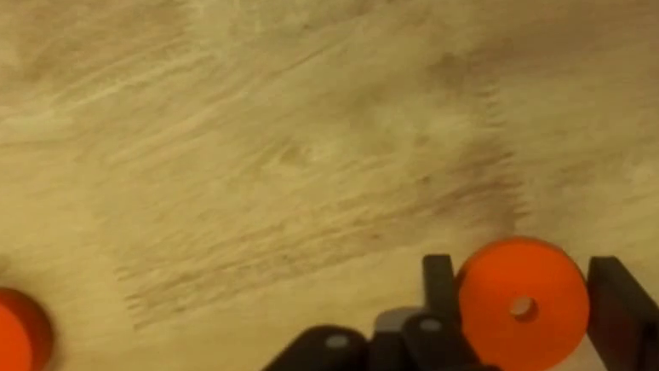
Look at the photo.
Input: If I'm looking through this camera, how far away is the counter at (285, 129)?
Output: Close to 0.198 metres.
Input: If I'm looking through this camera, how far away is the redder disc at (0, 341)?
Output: Close to 0.214 metres.
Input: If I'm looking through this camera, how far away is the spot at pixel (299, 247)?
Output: Close to 0.202 metres.
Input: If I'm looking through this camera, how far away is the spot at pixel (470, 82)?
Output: Close to 0.185 metres.
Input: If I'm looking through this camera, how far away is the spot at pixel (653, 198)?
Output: Close to 0.178 metres.
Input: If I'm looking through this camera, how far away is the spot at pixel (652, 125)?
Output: Close to 0.176 metres.
